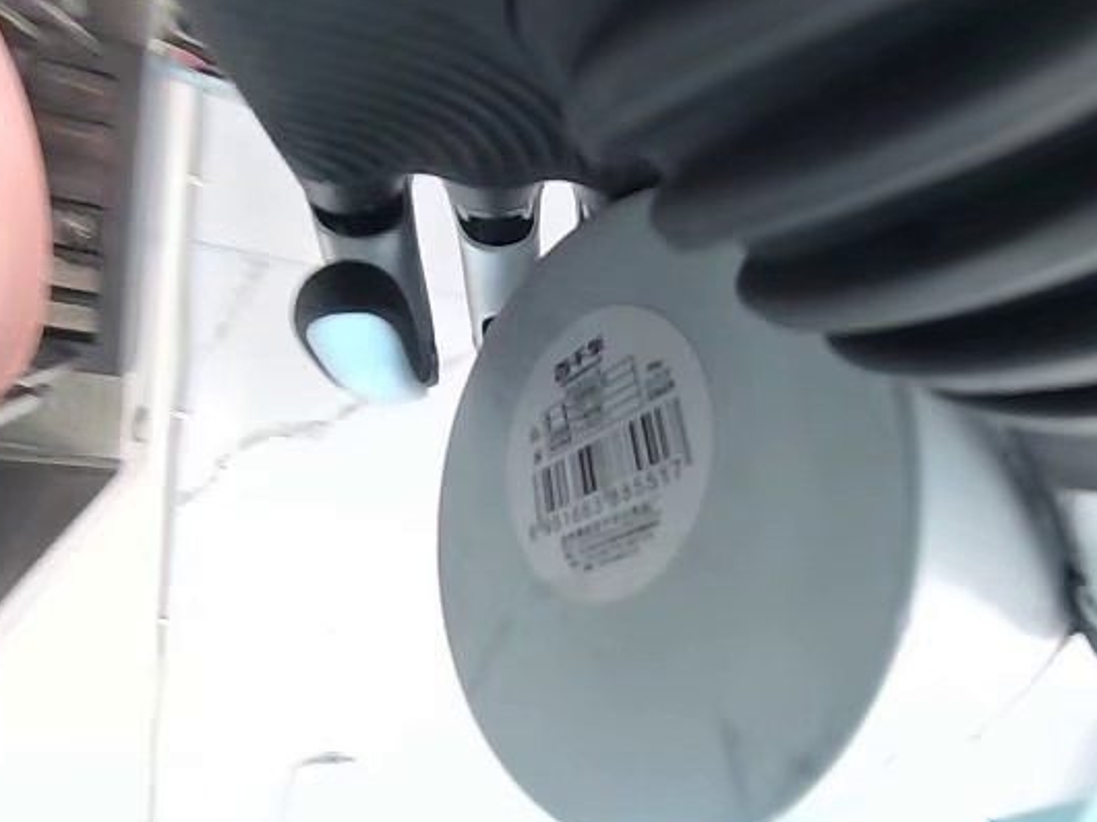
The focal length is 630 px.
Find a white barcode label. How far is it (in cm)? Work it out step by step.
Pixel: (611, 448)
Edge pixels: (574, 596), (646, 311)
Span in the image = sqrt((646 - 574)**2 + (596 - 311)**2) = 294 px
Real span ~ 4.4 cm
Distance = focal length * real span / span in the image = 630 * 4.4 / 294 = 9.4 cm
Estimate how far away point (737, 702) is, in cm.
7.2
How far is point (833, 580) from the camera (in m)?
0.07
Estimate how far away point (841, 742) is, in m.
0.06
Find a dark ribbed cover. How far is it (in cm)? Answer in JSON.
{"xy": [870, 106], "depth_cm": 4.8}
